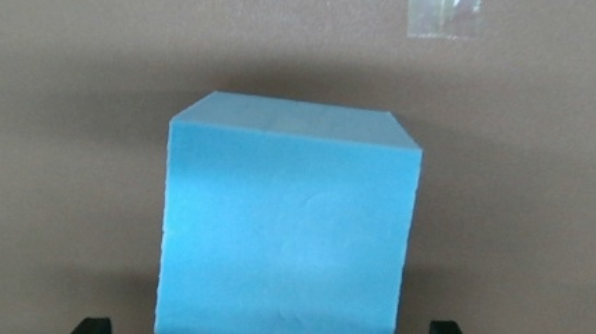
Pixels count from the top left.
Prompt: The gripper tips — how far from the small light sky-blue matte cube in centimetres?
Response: roughly 5.5 centimetres

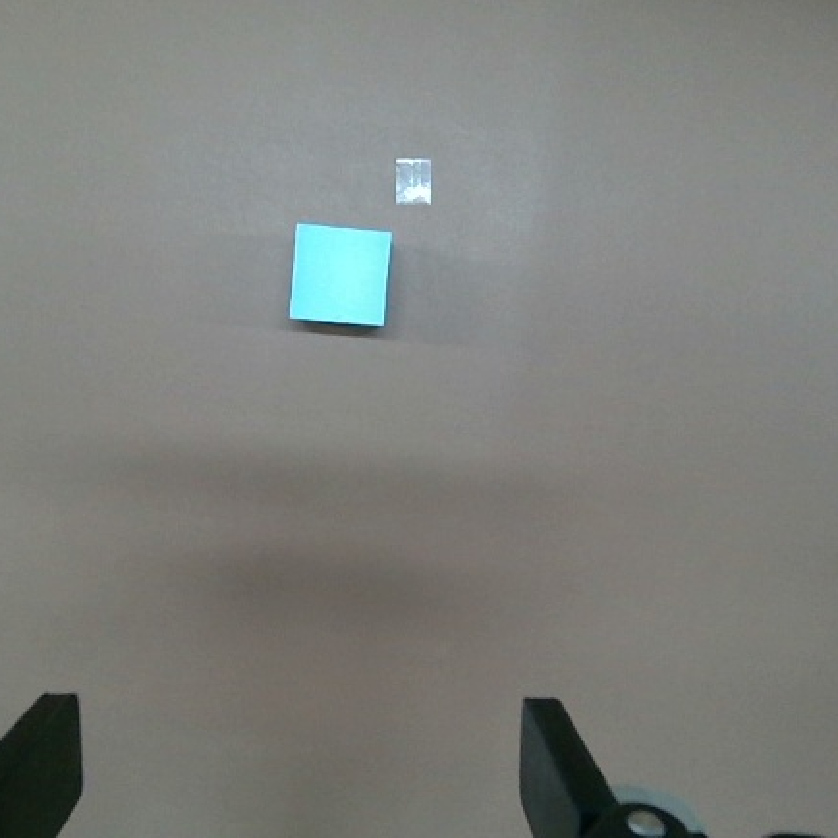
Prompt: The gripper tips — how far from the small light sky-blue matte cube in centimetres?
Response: roughly 36.2 centimetres

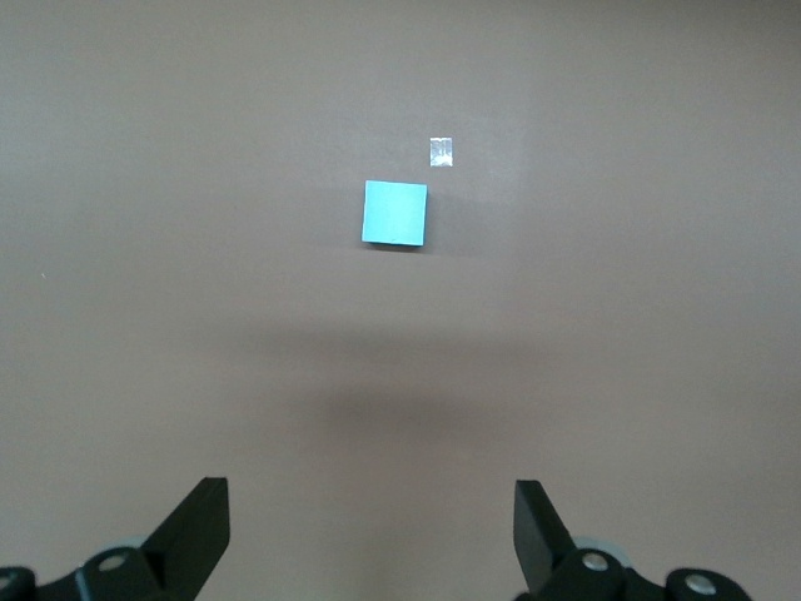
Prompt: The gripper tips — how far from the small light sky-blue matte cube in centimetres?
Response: roughly 36.6 centimetres

